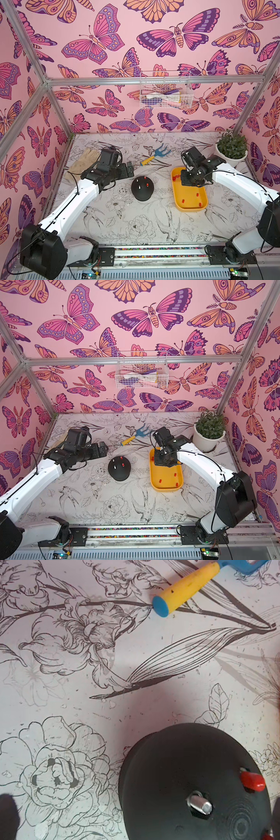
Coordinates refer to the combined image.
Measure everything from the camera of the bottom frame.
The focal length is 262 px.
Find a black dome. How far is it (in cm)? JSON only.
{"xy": [188, 836], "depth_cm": 16.5}
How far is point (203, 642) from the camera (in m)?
0.323
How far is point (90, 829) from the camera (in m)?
0.244
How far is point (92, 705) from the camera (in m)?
0.263
